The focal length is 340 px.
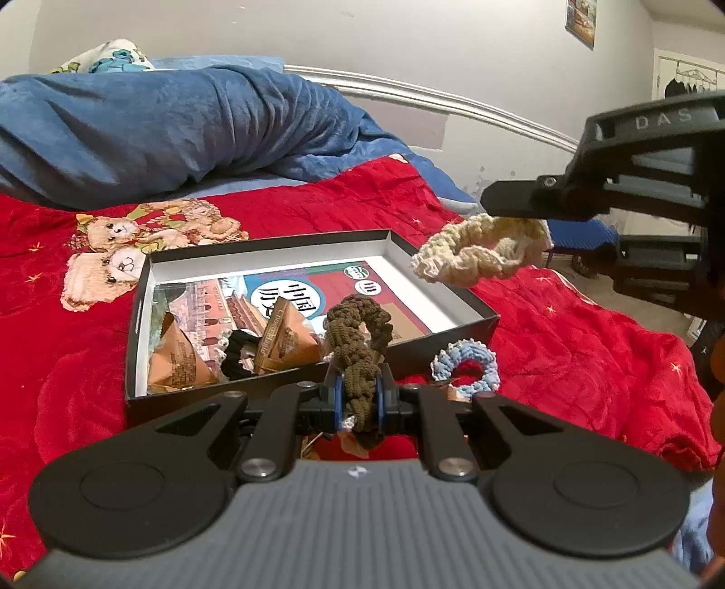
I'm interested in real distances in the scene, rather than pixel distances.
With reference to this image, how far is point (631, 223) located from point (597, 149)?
10.316 feet

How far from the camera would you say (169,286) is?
0.334 m

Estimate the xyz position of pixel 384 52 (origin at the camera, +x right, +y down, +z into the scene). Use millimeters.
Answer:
(101, -945, 1115)

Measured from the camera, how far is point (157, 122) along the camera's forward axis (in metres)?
0.510

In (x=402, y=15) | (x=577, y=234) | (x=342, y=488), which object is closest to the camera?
(x=342, y=488)

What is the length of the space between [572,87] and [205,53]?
192.0 centimetres

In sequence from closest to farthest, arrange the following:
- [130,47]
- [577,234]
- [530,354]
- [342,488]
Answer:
[342,488] → [577,234] → [530,354] → [130,47]

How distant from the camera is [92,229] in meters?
0.427

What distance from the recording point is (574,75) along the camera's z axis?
138.9 centimetres

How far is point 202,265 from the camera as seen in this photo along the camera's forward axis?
363mm

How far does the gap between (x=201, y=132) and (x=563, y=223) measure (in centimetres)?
68.7

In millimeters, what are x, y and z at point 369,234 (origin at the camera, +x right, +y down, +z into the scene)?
(14, -72, 455)

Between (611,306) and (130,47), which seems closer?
(130,47)

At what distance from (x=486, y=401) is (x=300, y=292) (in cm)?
29.3

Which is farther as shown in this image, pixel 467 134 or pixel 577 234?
pixel 467 134

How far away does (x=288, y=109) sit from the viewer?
71.8cm

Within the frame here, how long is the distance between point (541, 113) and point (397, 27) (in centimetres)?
93.4

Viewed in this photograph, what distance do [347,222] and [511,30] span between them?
152.0 cm

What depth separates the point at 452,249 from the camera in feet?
0.546

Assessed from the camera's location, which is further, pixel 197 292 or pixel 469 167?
pixel 469 167

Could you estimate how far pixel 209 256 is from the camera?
367 millimetres

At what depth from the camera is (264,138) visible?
2.411 ft

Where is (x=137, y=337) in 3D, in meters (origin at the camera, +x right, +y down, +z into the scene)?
(-0.185, 0.041, 0.236)
